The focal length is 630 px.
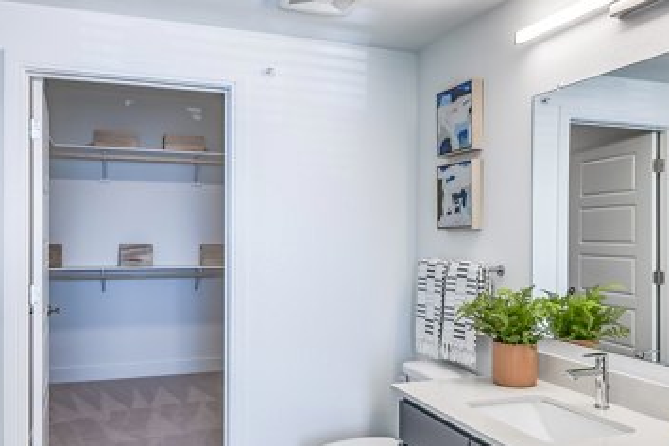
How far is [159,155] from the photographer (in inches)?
209

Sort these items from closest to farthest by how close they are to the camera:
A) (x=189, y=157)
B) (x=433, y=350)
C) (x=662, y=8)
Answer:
(x=662, y=8), (x=433, y=350), (x=189, y=157)

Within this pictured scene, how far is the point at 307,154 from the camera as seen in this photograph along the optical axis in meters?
3.08

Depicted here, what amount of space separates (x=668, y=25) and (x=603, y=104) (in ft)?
1.09

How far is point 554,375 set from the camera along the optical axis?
229 centimetres

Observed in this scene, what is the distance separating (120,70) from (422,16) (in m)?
1.34

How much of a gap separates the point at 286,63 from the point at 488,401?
1.83m

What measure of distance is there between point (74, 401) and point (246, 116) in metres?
3.10

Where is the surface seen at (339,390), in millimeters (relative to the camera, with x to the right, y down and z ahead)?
(24, 844, 3130)

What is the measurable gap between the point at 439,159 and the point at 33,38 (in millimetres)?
1872

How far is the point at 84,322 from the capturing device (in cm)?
543

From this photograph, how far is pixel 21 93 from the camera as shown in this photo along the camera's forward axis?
2.65 meters

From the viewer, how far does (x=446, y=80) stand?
3024 millimetres

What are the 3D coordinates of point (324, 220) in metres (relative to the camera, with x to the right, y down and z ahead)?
(-0.05, -0.01, 3.11)

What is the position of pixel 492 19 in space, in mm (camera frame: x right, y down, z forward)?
(674, -866, 2686)

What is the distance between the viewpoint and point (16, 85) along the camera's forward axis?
104 inches

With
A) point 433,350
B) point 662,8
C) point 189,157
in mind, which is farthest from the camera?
point 189,157

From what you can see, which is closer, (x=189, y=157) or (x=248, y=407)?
(x=248, y=407)

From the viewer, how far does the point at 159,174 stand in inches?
219

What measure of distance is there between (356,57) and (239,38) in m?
0.60

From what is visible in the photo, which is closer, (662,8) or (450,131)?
(662,8)

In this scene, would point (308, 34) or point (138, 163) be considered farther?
point (138, 163)

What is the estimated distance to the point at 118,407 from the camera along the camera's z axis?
472cm
